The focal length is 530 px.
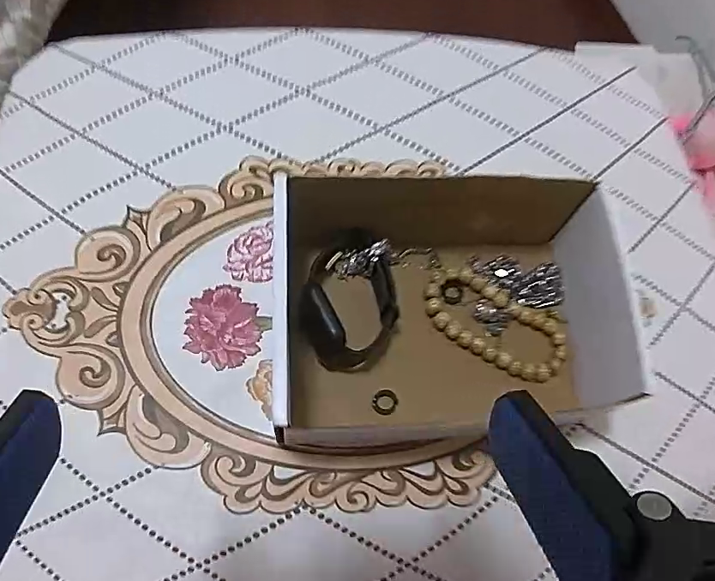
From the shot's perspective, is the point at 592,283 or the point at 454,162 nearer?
the point at 592,283

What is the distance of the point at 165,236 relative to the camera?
0.985ft

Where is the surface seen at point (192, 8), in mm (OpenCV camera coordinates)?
(-350, -622, 1001)

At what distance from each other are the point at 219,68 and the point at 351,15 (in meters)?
0.82

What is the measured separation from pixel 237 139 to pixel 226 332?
0.13m

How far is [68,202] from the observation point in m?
0.30

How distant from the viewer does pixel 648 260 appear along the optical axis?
0.34 meters

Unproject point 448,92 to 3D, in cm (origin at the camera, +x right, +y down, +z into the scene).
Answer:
(7.2, -14.5, 37.1)

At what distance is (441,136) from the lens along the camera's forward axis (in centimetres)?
35.5

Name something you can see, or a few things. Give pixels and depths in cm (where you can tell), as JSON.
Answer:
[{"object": "shiny silver chain", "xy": [521, 281]}, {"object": "small dark ring", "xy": [386, 401]}, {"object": "open cardboard box", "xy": [624, 294], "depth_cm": 24.8}, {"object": "black watch band", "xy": [347, 315]}, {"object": "table", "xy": [268, 560], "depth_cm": 24.2}]

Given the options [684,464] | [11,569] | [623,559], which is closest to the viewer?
[623,559]

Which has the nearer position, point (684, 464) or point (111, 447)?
point (111, 447)

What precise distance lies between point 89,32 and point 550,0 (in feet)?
3.78

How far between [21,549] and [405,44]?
1.440ft

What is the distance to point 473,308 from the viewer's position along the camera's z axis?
30.5 centimetres

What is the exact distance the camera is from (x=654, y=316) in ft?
1.06

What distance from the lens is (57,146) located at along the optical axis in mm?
314

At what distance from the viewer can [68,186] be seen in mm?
304
